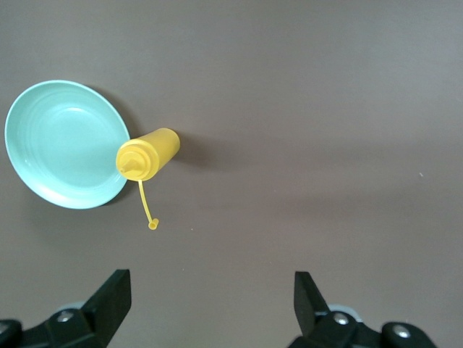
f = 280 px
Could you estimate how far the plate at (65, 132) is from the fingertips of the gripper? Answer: 0.398 m
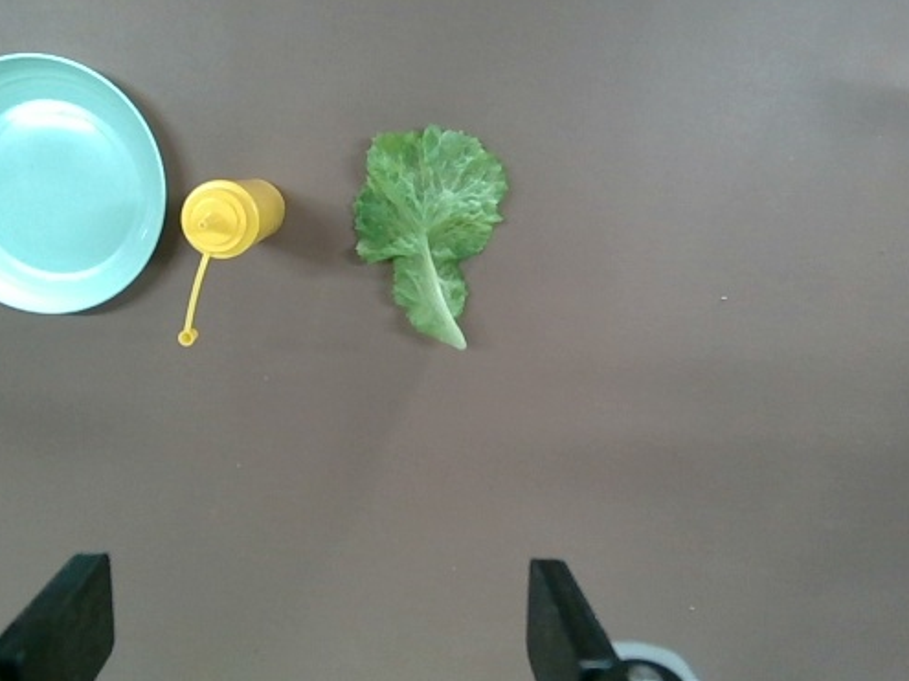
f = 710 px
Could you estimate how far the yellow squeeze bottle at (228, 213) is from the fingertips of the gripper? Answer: 0.293 m
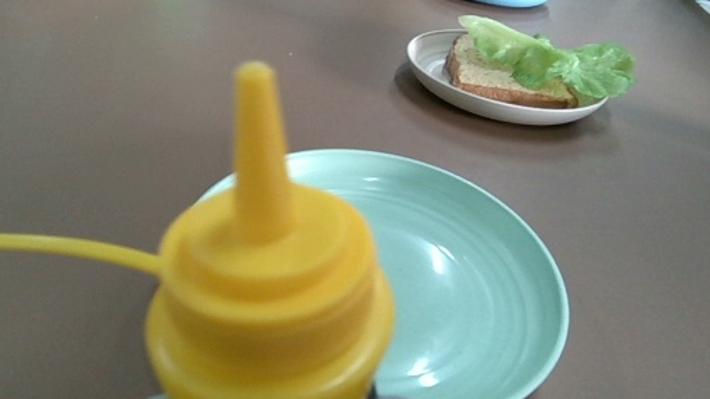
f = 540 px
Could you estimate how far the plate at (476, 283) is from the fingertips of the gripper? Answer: 0.160 m
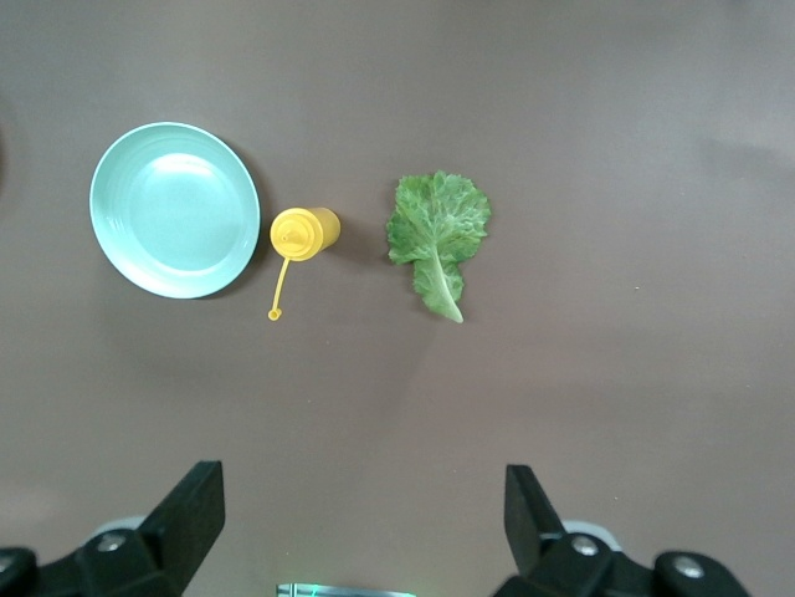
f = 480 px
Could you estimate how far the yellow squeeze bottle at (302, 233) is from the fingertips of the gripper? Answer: 0.293 m
